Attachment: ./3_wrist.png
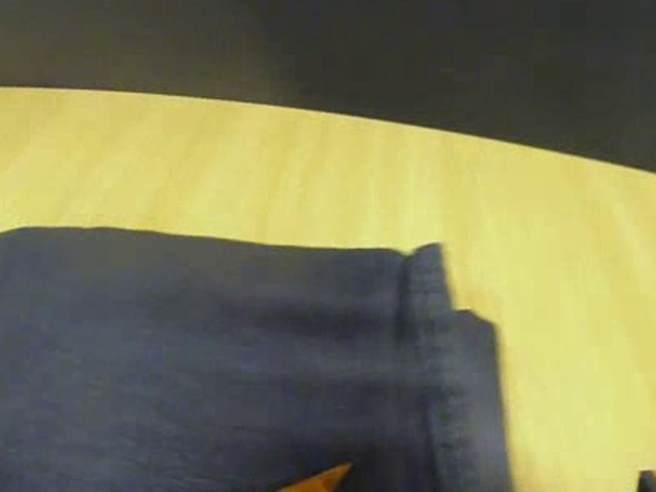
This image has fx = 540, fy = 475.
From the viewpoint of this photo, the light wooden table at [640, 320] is 357 millimeters away.
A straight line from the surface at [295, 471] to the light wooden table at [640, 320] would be 293 millimeters long.
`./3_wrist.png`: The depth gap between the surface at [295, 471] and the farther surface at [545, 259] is 163 millimeters.
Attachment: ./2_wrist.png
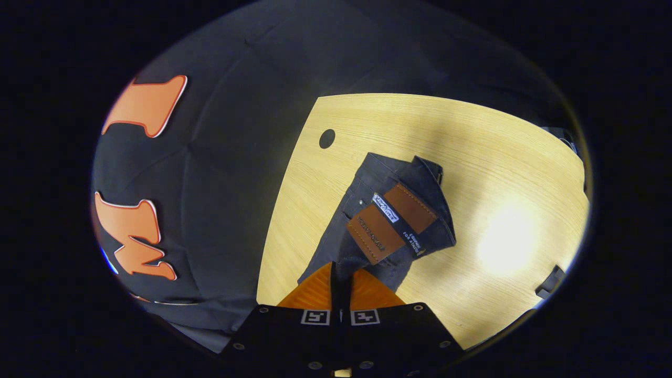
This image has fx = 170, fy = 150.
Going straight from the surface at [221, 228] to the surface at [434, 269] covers 532 millimeters.
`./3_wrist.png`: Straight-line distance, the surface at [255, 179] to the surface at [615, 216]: 347 millimeters.
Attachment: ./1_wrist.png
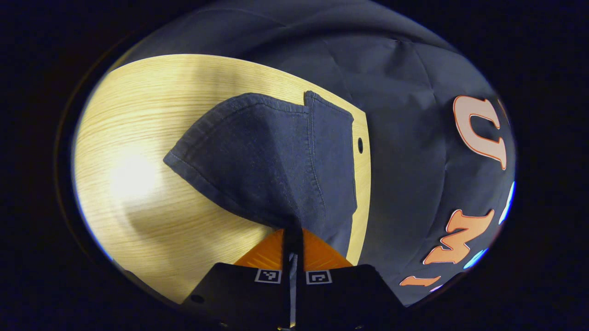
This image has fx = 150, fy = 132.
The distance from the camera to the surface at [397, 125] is 493 millimeters.
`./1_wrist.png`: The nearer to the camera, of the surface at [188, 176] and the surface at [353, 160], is the surface at [188, 176].
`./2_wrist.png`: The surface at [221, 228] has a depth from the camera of 410 millimeters.
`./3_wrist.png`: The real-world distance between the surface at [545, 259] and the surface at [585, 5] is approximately 260 millimeters.
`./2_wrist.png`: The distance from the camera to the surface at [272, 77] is 293 millimeters.
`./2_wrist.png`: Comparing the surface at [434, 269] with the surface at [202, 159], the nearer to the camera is the surface at [434, 269].
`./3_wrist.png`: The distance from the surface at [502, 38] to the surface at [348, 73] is 155 millimeters.
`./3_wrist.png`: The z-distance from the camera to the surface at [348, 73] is 506 millimeters.
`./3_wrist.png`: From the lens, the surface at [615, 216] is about 467 millimeters away.
